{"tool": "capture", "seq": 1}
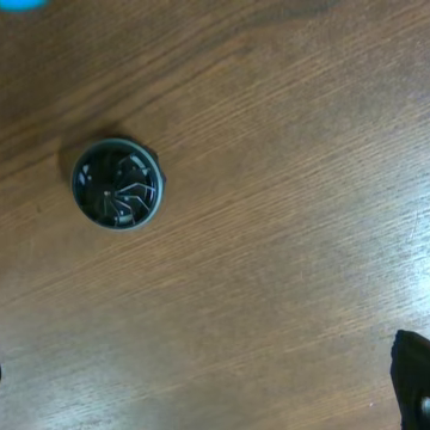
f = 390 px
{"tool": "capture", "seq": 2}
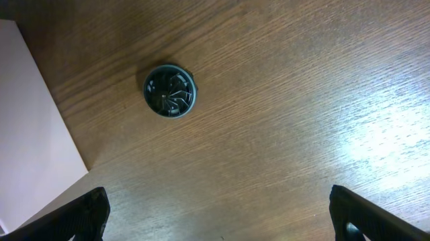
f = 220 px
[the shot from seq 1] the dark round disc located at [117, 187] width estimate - 5.2 cm
